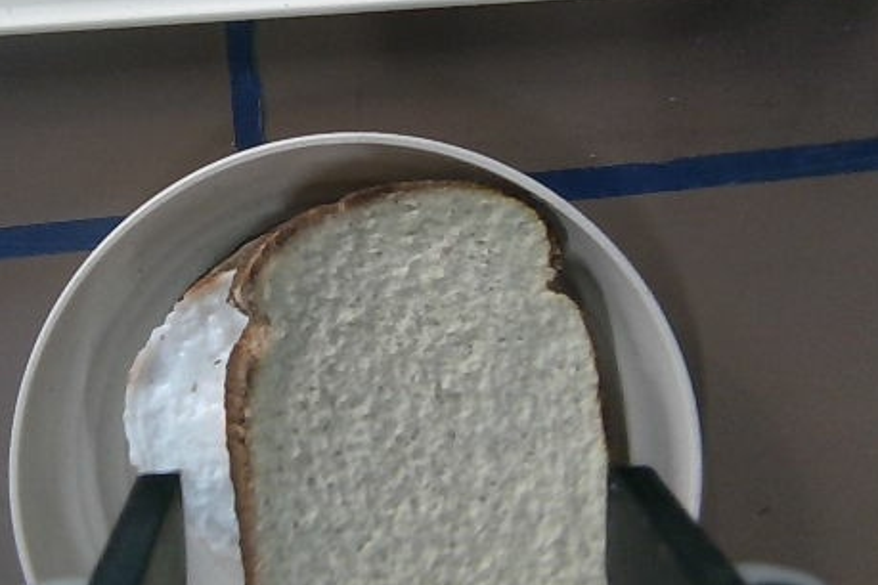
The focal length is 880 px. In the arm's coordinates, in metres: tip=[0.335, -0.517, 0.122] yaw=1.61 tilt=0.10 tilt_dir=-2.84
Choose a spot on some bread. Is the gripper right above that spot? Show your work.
Bread: pixel (417, 419)
Where the gripper would land: (380, 412)
Offset right in the picture ≈ 0.010 m
Offset up in the picture ≈ -0.002 m
Picture right, in the arm's axes = (cos(yaw), sin(yaw)) = (cos(1.61), sin(1.61)) = (-0.039, 0.999)
Picture up, in the arm's axes = (-sin(yaw), cos(yaw)) = (-0.999, -0.039)
Move = offset right × picture right + offset up × picture up = 0.010 × (-0.039, 0.999) + (-0.002) × (-0.999, -0.039) = (0.002, 0.010) m
New position = tip + move = (0.335, -0.517) + (0.002, 0.010) = (0.337, -0.507) m
Length of the move = √(0.002² + 0.010²) = 0.010 m
Lined up (within 0.02 m)? 0.010 < 0.02, so yes
